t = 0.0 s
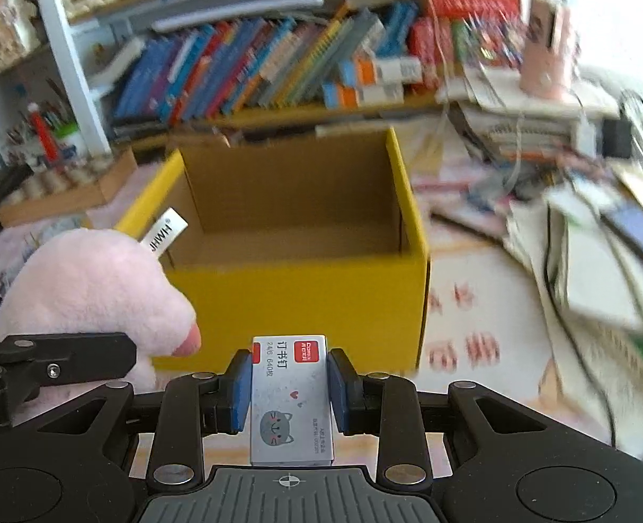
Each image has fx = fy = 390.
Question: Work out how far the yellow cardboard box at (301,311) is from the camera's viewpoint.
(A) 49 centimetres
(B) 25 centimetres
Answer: (B)

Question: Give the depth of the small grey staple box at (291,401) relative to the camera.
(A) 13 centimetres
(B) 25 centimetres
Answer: (A)

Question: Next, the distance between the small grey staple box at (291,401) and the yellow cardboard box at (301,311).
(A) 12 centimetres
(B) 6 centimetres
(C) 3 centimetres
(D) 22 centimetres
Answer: (A)

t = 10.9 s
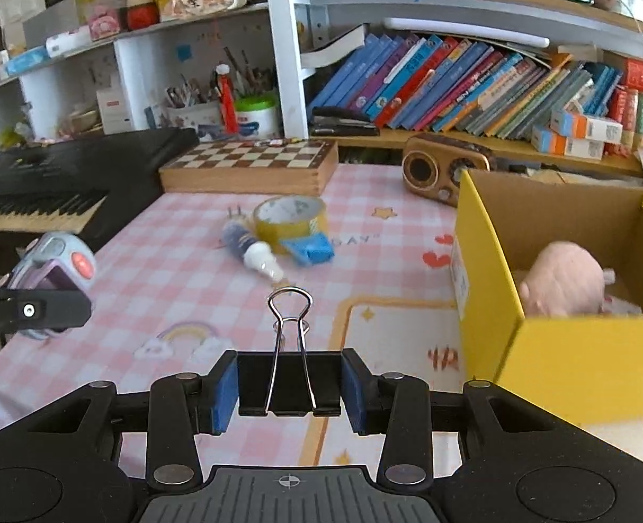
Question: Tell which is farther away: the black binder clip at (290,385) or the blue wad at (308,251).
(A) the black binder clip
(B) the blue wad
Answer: (B)

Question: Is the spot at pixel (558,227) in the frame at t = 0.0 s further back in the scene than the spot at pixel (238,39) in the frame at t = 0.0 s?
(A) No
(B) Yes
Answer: (A)

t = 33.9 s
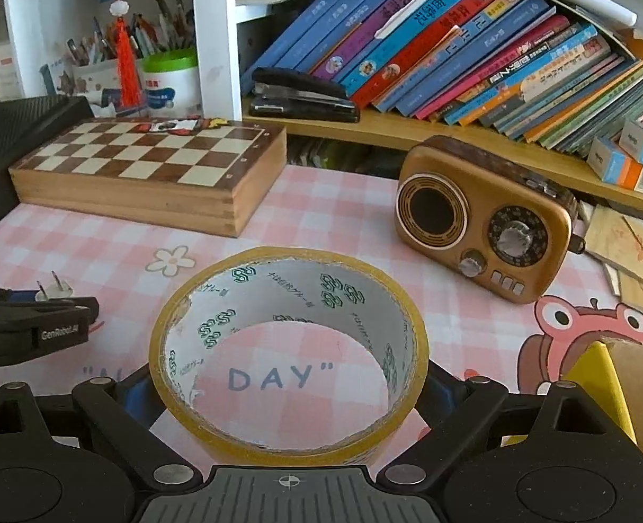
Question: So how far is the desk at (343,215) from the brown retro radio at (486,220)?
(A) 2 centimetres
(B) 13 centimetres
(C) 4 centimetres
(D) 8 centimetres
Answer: (B)

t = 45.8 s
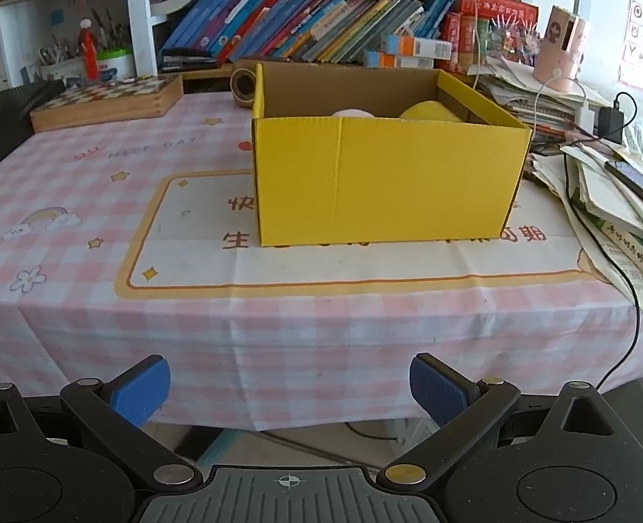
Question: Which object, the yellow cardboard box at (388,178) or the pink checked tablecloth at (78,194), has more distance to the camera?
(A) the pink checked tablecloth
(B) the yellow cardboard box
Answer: (A)

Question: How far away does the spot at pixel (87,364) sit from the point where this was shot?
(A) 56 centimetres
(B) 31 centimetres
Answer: (B)

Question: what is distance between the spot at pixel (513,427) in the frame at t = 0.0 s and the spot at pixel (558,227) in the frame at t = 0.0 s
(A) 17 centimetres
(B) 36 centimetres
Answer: (B)

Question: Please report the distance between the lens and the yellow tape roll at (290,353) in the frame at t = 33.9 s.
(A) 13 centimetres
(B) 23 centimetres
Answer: (B)

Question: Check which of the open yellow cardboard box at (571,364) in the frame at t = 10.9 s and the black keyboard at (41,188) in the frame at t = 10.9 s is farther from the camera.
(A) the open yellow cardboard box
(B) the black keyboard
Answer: (B)

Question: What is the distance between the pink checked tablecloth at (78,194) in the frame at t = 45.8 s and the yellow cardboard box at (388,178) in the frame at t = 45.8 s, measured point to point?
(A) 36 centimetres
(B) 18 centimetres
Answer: (A)

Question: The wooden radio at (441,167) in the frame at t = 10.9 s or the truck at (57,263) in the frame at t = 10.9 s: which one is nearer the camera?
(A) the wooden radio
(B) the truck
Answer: (B)

